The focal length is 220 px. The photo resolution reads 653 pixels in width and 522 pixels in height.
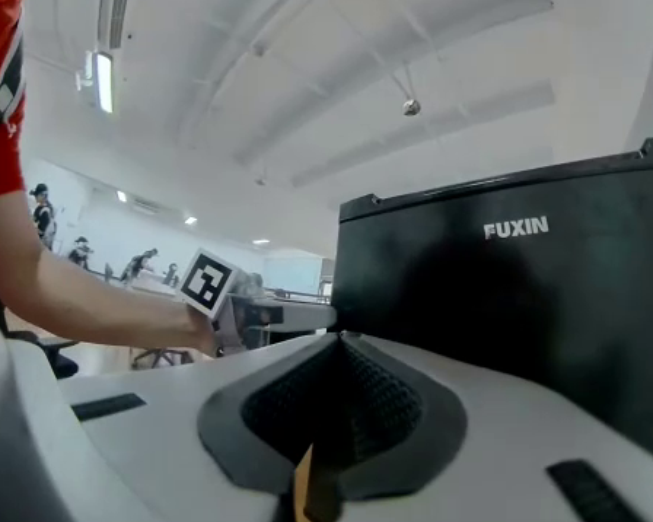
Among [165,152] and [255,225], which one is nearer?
[165,152]

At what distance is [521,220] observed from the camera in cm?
13.3

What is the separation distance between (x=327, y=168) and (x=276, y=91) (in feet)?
6.952

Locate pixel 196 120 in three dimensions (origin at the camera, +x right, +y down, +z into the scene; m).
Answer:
(-2.197, -2.201, 2.868)

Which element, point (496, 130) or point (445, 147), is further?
point (445, 147)

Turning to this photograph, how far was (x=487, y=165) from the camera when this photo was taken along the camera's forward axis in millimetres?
3320

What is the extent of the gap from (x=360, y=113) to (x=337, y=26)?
136.7 centimetres

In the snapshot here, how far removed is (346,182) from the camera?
482.8cm

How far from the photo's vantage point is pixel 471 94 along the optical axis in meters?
2.073

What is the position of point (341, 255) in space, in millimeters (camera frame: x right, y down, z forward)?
(18, -6, 266)

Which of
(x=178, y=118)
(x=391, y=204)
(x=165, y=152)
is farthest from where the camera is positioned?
(x=165, y=152)

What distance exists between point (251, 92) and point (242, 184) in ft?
7.861

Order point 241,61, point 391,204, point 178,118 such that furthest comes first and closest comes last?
1. point 178,118
2. point 241,61
3. point 391,204

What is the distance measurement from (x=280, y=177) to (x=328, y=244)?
7.221ft

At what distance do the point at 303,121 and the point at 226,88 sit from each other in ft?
4.033

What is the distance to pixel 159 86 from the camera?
2.195 meters

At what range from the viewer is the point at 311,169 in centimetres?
459.2

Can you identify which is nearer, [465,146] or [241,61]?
[241,61]

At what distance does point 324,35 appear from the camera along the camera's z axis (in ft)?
5.388

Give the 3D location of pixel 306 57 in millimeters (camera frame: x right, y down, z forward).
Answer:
(-280, -2391, 1944)

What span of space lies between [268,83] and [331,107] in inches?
36.86

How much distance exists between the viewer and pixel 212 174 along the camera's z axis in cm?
426.8

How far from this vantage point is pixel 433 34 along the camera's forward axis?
1.406 metres
